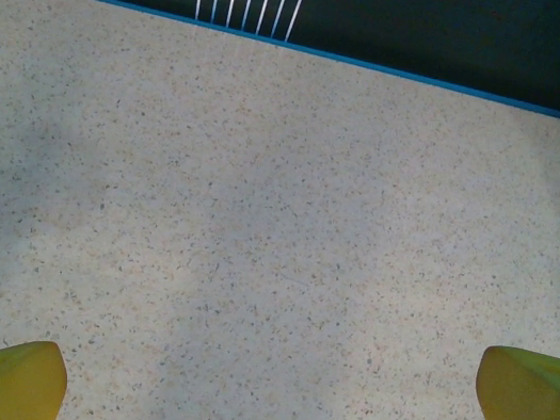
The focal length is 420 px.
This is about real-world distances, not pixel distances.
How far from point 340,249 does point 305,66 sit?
22.9 centimetres

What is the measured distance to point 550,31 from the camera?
0.502 meters

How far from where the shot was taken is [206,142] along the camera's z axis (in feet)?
1.304

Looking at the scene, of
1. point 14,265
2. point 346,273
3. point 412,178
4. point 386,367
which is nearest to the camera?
point 14,265

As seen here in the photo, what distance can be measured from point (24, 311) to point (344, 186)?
298 millimetres

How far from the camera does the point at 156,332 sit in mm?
306

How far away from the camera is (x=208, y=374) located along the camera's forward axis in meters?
0.303

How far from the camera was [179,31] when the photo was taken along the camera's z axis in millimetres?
455

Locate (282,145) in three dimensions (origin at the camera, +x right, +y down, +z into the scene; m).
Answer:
(0.002, -0.065, 0.423)

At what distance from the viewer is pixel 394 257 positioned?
0.399 meters

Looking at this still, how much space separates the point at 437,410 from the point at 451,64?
41.7 centimetres

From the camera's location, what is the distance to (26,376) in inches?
3.08

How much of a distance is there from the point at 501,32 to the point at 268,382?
47.8cm

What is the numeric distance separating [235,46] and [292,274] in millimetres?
272

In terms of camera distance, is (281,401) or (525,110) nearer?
(281,401)

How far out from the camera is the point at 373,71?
1.693ft

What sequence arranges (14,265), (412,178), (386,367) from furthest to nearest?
(412,178)
(386,367)
(14,265)

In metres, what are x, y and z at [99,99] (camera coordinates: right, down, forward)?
(-0.170, -0.104, 0.385)

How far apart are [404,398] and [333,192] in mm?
193

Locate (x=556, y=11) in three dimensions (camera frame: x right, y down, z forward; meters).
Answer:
(0.311, -0.224, 0.479)

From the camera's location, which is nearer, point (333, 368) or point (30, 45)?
point (333, 368)

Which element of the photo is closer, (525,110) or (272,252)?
(272,252)

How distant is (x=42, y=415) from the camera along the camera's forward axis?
8.4cm
